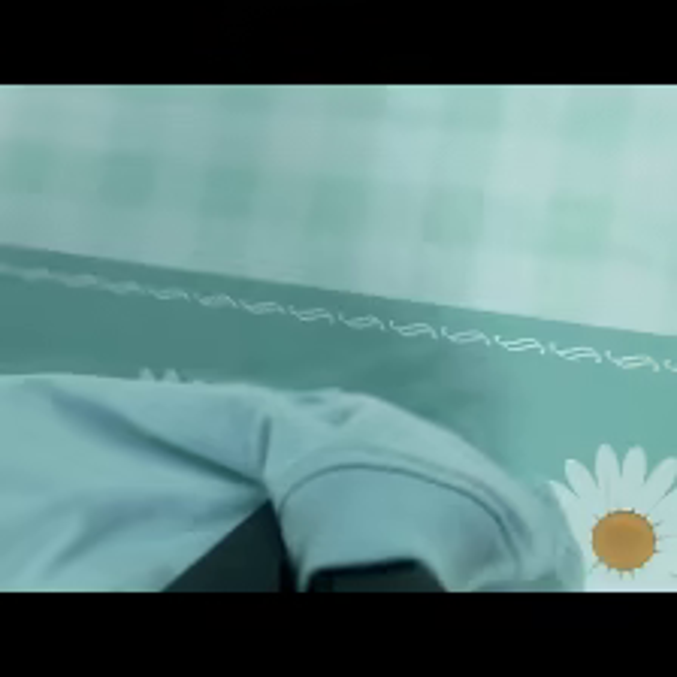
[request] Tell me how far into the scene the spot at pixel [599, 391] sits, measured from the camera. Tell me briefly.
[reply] 17.7in or so.
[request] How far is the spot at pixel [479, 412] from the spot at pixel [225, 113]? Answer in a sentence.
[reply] They're about 11.2in apart.
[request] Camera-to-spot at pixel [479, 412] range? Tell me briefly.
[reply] Approximately 18.1in.
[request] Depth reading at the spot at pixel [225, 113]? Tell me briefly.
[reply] Somewhere near 20.1in.
